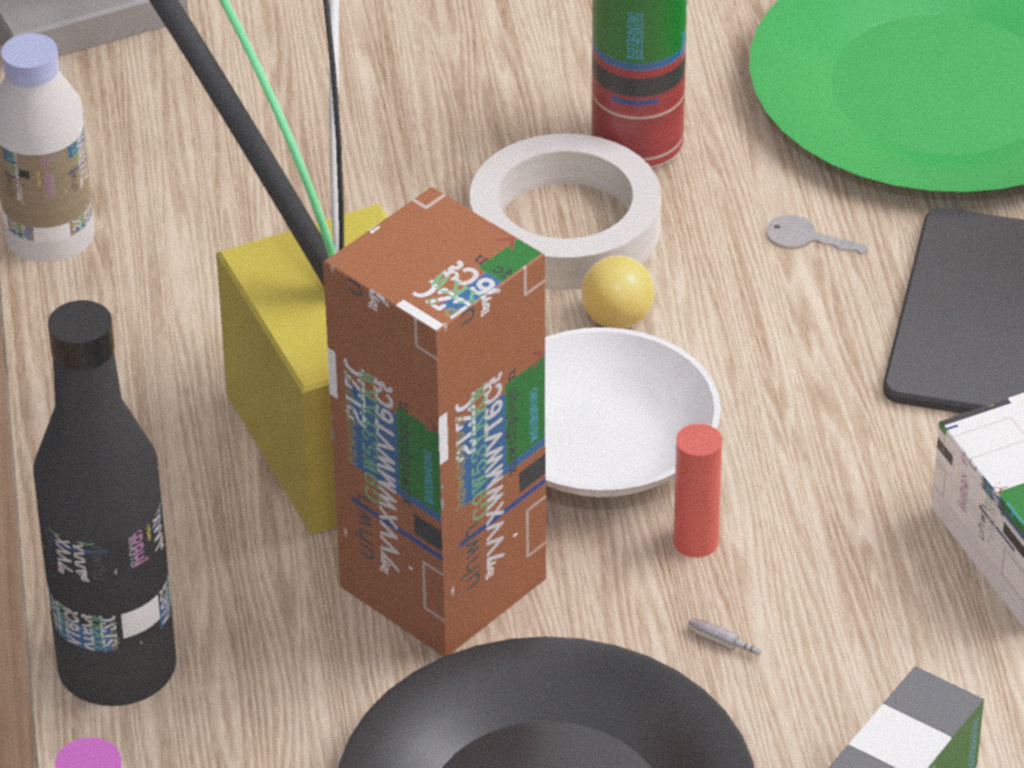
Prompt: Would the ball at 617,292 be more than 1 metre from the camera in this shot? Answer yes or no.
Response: Yes.

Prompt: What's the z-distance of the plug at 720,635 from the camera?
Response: About 2.1 metres.

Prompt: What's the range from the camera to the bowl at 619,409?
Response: About 2.2 metres.

